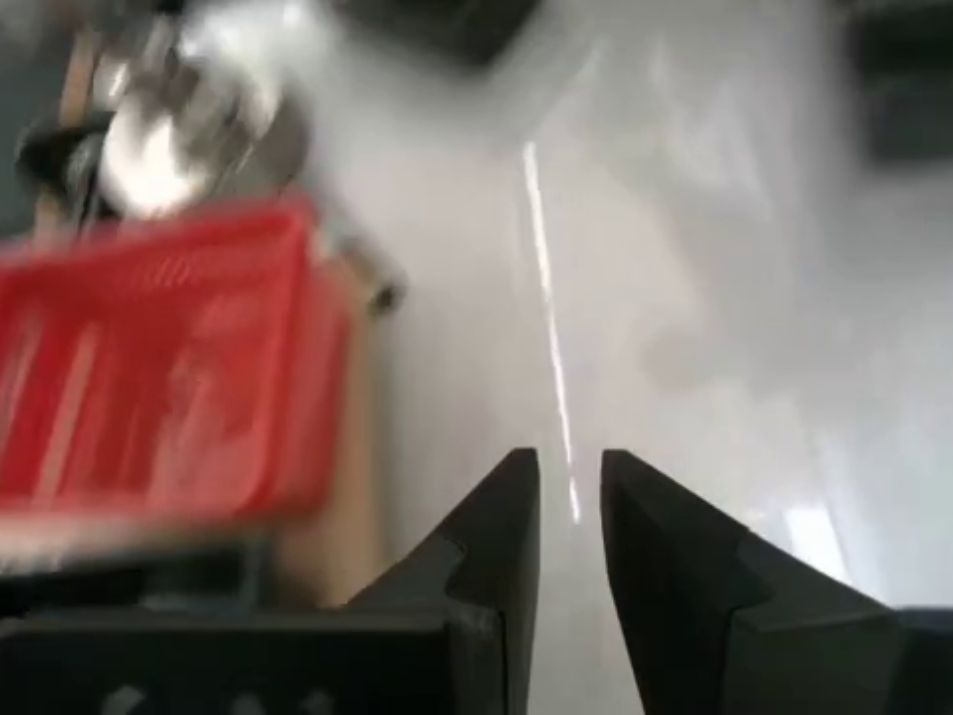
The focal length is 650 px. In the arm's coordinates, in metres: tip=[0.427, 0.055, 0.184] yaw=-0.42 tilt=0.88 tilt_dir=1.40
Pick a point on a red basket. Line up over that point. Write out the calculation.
Red basket: at (141, 394)
Going straight down, the gripper lands at: (660, 605)
Gap right in the image ≈ -0.231 m
Gap up in the image ≈ 0.098 m
Image right, in the arm's axes = (cos(yaw), sin(yaw)) = (cos(-0.42), sin(-0.42)) = (0.913, -0.408)
Image up, in the arm's axes = (-sin(yaw), cos(yaw)) = (0.408, 0.913)
Move = gap right × image right + gap up × image up = -0.231 × (0.913, -0.408) + 0.098 × (0.408, 0.913) = (-0.171, 0.184) m
Goal = tip + move = (0.427, 0.055) + (-0.171, 0.184) = (0.256, 0.239) m
Length of the move = √((-0.171)² + 0.184²) = 0.251 m
Already lined up (within 0.02 m)? 0.251 ≥ 0.02, so no
